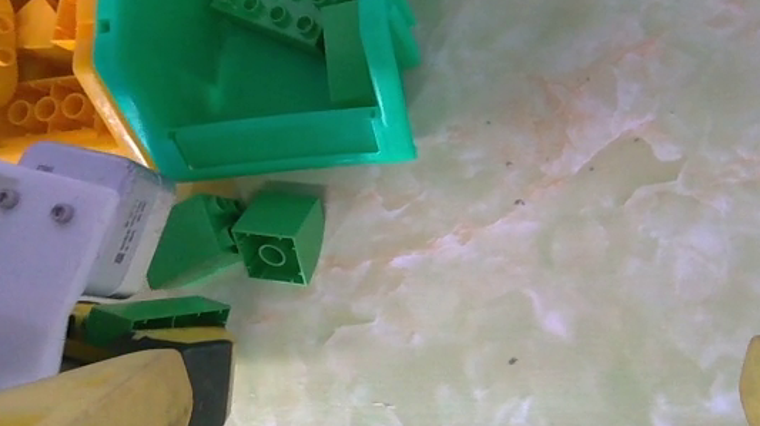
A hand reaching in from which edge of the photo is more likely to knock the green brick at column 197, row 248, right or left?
Left.
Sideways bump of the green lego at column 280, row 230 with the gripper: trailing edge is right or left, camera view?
Right.
